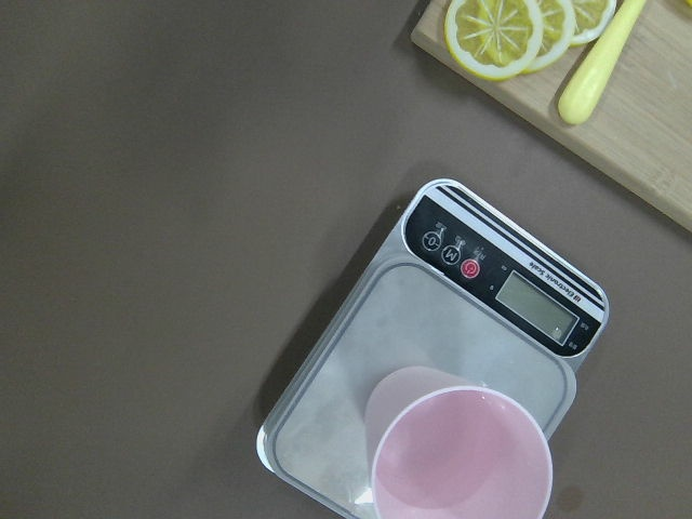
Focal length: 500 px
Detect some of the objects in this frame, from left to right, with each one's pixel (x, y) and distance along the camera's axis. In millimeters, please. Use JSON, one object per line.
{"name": "electronic kitchen scale", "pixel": [456, 287], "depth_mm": 291}
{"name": "lemon slice", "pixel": [491, 39], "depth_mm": 298}
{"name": "lemon slice", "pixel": [559, 20], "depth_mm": 301}
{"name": "wooden cutting board", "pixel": [639, 133], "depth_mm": 320}

